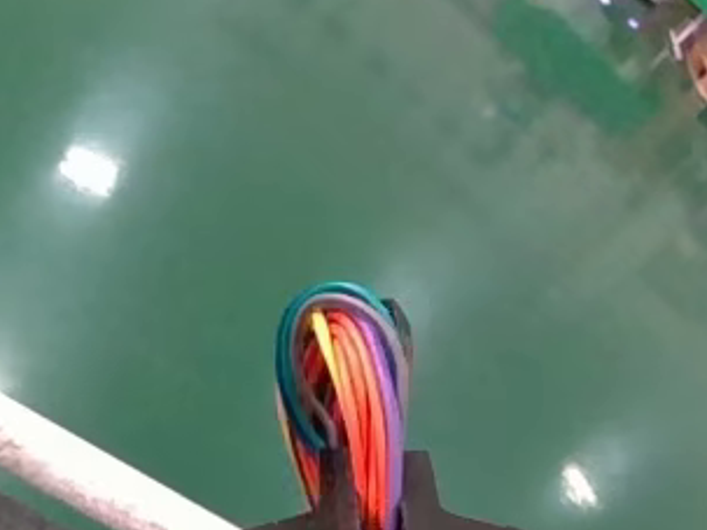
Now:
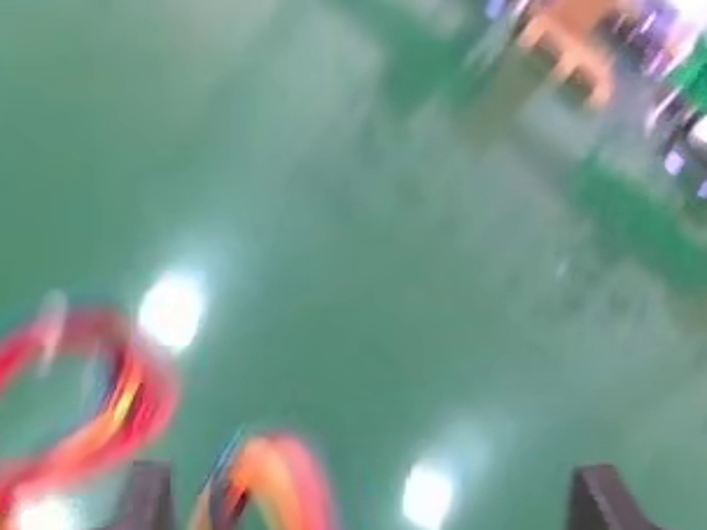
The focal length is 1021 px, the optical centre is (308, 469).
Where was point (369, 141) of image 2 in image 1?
out of view
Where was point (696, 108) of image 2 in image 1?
out of view
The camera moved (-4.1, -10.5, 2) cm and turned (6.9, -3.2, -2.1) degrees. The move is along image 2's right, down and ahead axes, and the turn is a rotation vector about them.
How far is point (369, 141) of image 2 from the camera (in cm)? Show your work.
Same point in image 1: out of view, so can't triangulate
Depth by eye ≈ 315.4 cm
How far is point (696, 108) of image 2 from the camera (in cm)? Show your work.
Same point in image 1: out of view, so can't triangulate
Depth by eye ≈ 487.2 cm
